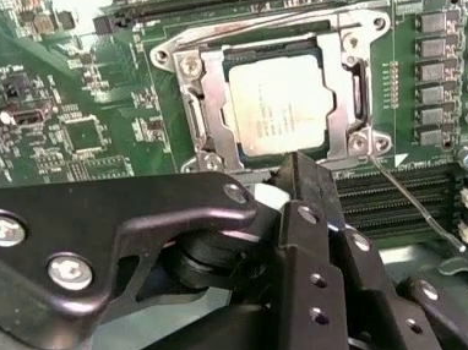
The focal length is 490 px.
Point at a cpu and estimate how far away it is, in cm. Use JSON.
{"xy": [281, 105], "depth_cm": 21.5}
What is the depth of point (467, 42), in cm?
21.0
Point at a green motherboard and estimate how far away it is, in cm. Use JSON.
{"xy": [36, 70], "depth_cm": 21.2}
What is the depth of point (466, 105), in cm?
22.5
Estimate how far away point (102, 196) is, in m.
0.091
